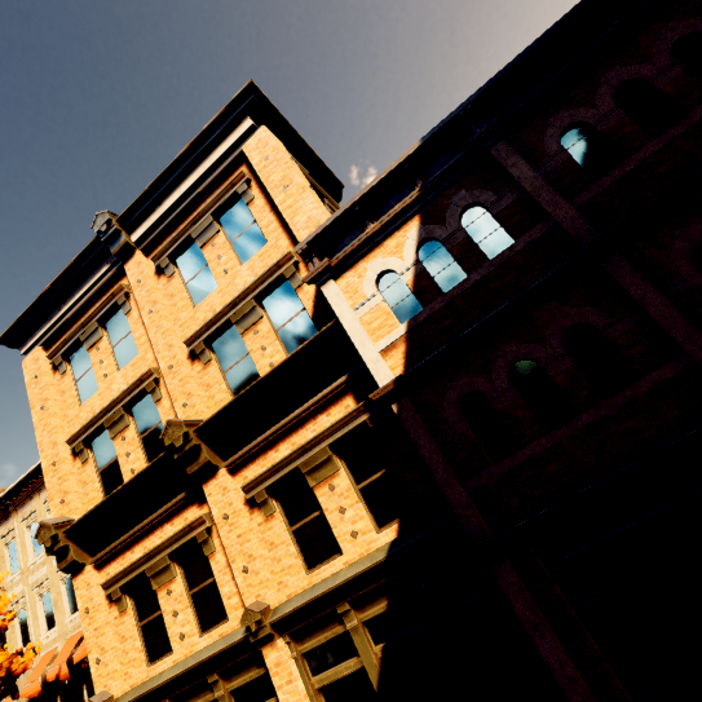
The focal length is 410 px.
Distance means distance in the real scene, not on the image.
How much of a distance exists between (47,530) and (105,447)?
2.30 m

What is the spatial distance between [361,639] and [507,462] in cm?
430

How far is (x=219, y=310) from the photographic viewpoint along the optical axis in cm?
1025

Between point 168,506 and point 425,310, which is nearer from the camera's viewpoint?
point 425,310

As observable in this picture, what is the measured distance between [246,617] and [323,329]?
581 centimetres

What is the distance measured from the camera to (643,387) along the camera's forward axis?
19.6 feet

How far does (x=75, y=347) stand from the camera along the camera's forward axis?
1278 cm

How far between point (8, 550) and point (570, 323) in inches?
986

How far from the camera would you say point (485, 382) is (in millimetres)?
6942

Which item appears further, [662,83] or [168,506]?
[168,506]

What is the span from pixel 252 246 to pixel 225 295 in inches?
57.3

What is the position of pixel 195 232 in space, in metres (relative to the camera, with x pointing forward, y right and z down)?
(11.17, -4.28, -3.31)

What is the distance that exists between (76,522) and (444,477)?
9582mm

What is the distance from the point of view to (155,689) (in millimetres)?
9172

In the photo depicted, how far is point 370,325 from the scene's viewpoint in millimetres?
7982

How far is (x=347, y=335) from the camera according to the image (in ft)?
27.6

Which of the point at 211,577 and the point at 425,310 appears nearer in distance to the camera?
the point at 425,310

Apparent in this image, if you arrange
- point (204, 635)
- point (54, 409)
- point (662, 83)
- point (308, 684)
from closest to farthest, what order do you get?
1. point (662, 83)
2. point (308, 684)
3. point (204, 635)
4. point (54, 409)

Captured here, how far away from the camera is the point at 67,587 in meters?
17.3

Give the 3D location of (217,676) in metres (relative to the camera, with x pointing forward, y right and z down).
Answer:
(8.82, -2.75, 6.68)

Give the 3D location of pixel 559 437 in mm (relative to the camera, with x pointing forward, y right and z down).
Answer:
(6335, 3112, 1276)

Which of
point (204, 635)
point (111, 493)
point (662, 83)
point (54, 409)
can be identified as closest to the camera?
point (662, 83)

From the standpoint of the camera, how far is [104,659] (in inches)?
400
